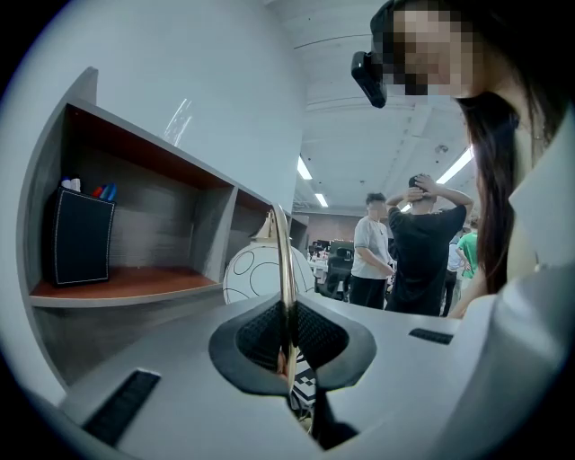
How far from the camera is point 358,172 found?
2.79 meters

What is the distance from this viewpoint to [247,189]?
0.30 metres

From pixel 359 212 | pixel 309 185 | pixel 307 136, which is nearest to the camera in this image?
pixel 307 136

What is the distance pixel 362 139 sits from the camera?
5.973ft

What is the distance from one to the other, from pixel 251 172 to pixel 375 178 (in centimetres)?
342.2

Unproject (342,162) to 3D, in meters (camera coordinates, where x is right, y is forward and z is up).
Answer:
(1.197, 2.547, 1.361)

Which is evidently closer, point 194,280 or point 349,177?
point 194,280

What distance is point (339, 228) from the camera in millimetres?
4771

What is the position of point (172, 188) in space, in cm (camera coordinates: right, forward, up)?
(-25.7, 25.0, 8.9)

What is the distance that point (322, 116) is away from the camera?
1.56 meters

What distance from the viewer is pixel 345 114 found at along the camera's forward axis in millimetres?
1444

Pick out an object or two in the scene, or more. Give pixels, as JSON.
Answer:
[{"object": "white shirt", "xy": [370, 252]}, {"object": "black pen holder", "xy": [80, 238]}]

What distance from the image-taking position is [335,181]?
3457mm

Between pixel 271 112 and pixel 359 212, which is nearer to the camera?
pixel 271 112

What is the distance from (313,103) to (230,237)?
1.96 meters

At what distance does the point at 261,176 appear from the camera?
56.5cm

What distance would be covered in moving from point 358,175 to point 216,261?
3.51 metres

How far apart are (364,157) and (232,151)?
2737mm
